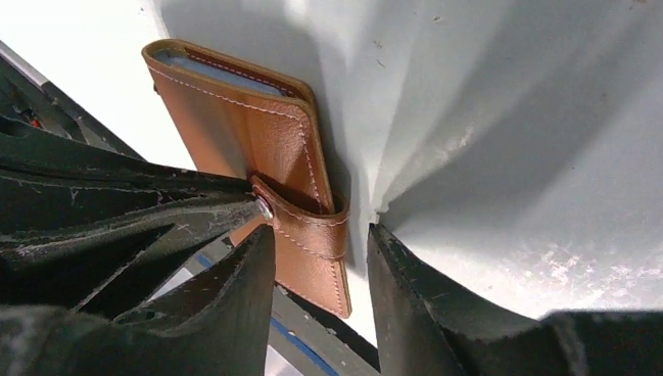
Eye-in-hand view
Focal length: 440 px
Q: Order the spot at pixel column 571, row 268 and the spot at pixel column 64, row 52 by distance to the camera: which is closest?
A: the spot at pixel column 571, row 268
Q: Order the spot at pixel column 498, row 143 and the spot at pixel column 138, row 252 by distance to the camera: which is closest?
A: the spot at pixel column 498, row 143
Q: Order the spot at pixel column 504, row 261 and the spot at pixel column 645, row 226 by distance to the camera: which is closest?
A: the spot at pixel column 645, row 226
